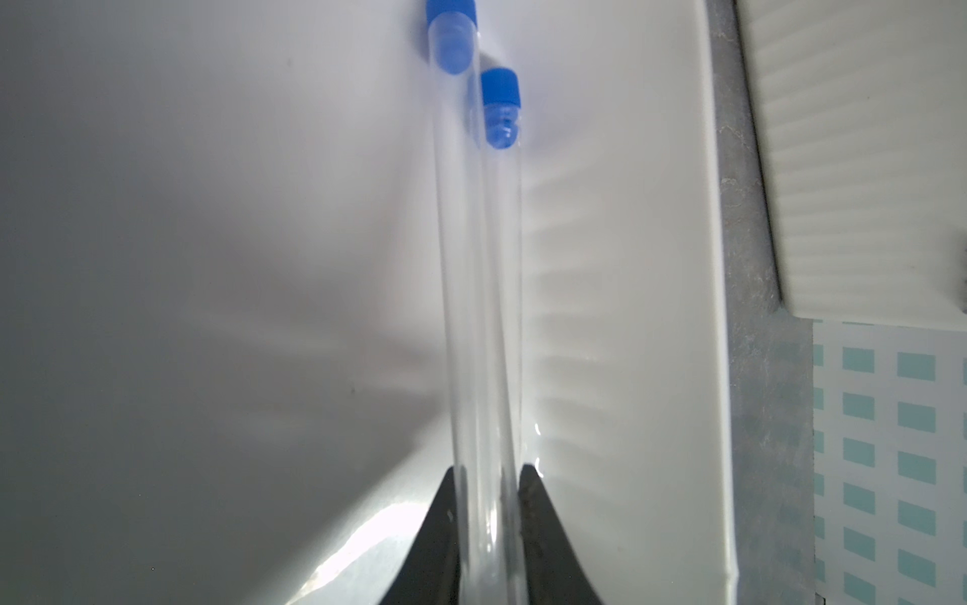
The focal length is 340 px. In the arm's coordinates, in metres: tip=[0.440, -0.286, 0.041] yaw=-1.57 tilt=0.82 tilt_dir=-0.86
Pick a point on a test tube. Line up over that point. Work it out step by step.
Test tube: pixel (488, 513)
Spot straight below the gripper: (448, 458)
Error right in the image ≈ -0.009 m, after correcting for the viewing angle (in raw pixels, the point is right of the landing spot)
Error up in the image ≈ 0.001 m
Image right, in the arm's axes = (cos(yaw), sin(yaw)) = (cos(-1.57), sin(-1.57)) = (0.001, -1.000)
Image up, in the arm's axes = (-sin(yaw), cos(yaw)) = (1.000, 0.001)
Move = error right * image right + error up * image up = -0.009 * (0.001, -1.000) + 0.001 * (1.000, 0.001) = (0.001, 0.009) m
New position = tip + move = (0.440, -0.286) + (0.001, 0.009) = (0.441, -0.277) m
Length of the move = sqrt(0.001^2 + 0.009^2) = 0.009 m
Lined up already (within 0.02 m)? 0.009 < 0.02, so yes
